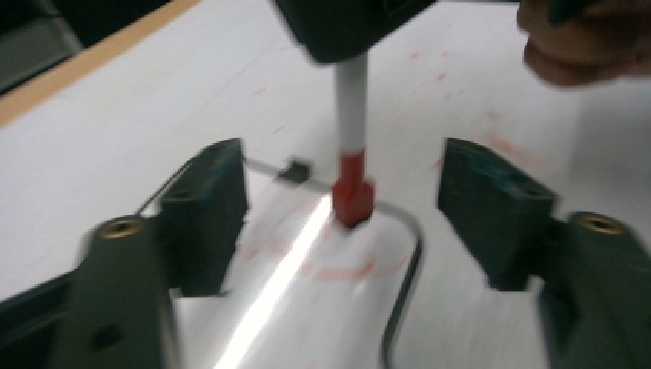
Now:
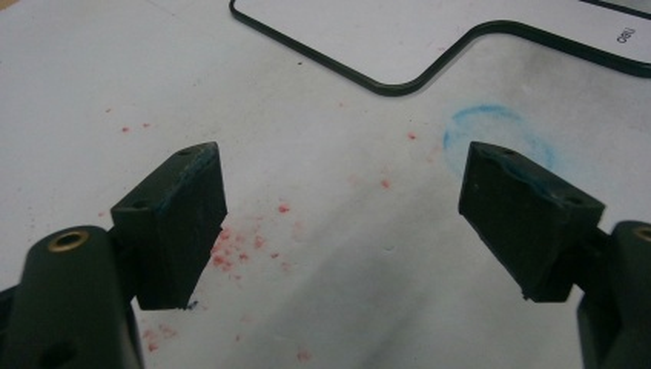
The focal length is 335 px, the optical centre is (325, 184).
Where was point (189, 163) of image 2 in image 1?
on the gripper
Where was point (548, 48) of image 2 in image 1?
out of view
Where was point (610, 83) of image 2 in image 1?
out of view
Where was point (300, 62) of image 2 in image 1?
out of view
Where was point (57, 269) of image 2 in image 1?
on the gripper
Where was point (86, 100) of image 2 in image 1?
out of view
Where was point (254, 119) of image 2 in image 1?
out of view
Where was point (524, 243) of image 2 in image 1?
on the gripper
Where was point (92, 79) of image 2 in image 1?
out of view
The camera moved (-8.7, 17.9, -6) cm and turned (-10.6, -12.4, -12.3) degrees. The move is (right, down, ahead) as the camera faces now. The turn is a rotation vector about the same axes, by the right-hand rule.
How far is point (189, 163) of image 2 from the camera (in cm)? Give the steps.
Match in image 1: it moves with the camera, so can't triangulate
Depth ~ 9.0 cm
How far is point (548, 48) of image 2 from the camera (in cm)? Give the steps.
Match in image 1: out of view, so can't triangulate
Depth ~ 17.5 cm
